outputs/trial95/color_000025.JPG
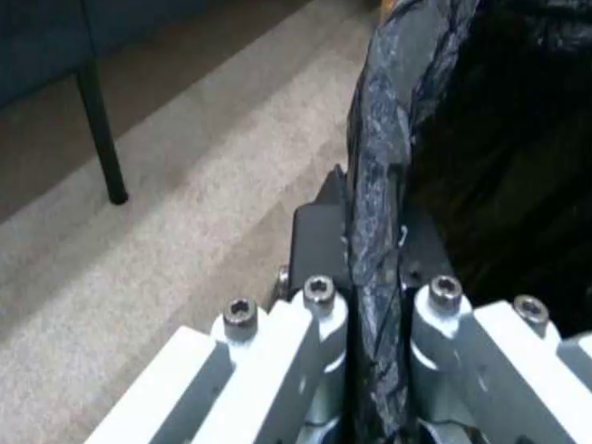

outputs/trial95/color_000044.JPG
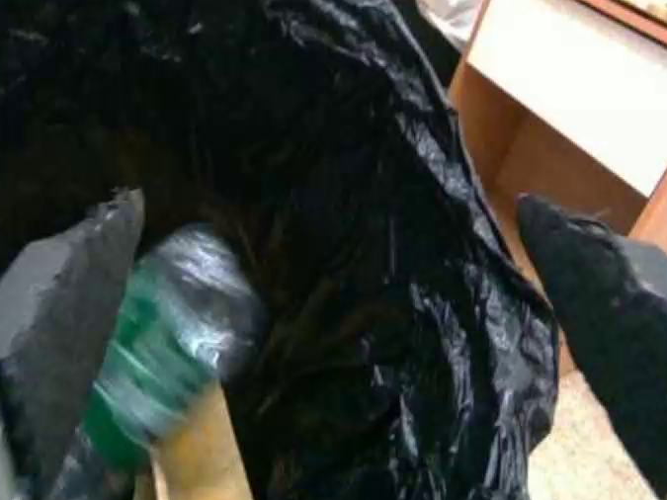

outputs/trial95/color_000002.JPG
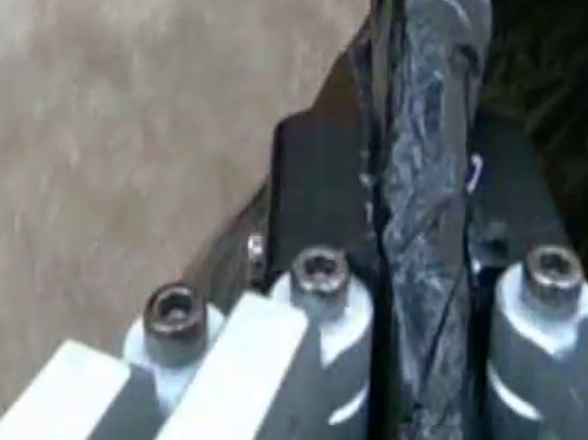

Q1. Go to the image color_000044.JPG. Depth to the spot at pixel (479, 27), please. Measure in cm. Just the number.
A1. 93.6

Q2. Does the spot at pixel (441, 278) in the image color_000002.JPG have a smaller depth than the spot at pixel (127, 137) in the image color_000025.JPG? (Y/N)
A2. Y

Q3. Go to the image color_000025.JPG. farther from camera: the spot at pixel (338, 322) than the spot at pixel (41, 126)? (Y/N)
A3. N

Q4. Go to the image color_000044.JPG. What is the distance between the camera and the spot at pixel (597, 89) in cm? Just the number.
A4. 79.0

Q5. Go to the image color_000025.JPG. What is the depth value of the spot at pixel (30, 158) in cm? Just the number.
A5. 66.5

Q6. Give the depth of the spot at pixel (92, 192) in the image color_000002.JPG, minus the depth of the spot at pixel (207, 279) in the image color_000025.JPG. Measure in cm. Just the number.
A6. -15.9

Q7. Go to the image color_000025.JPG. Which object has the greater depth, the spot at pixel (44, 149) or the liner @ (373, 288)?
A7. spot at pixel (44, 149)

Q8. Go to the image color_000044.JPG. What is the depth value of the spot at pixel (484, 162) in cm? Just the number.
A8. 114.4

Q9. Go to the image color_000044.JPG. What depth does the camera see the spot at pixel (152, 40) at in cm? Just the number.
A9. 21.1

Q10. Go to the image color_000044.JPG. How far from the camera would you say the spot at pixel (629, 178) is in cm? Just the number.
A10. 76.6

